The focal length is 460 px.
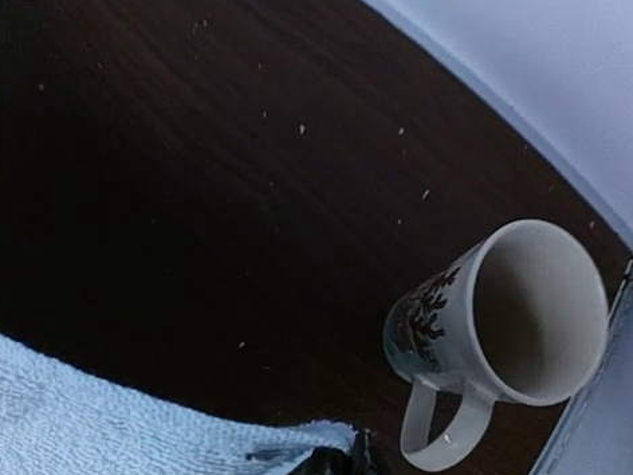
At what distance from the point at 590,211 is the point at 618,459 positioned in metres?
0.24

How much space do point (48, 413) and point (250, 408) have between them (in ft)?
0.45

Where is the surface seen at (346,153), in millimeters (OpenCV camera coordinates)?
(24, -67, 359)

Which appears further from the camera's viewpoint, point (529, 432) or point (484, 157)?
point (484, 157)

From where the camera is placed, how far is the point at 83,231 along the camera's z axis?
298 mm

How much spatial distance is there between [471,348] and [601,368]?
0.28 m

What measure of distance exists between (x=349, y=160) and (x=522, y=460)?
0.935ft

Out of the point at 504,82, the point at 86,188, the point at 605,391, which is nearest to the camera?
the point at 86,188

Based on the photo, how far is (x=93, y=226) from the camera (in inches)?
11.82

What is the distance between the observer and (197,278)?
0.31 meters

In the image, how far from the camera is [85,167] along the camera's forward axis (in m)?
0.31

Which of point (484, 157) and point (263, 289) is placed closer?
point (263, 289)

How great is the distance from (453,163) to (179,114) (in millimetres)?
234

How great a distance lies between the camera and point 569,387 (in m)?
0.20

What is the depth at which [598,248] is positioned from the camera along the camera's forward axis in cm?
39.0

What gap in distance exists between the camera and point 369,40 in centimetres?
40.1

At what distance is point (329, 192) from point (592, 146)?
0.899ft

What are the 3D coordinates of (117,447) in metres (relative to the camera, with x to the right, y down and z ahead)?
(-0.130, 0.136, 0.255)

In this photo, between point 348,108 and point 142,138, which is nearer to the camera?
point 142,138

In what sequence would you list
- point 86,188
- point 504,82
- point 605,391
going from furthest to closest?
point 504,82, point 605,391, point 86,188

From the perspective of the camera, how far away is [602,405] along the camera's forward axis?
1.119 ft

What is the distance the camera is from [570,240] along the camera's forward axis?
219 millimetres

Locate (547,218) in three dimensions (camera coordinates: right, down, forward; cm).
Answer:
(21.5, -1.7, 38.5)
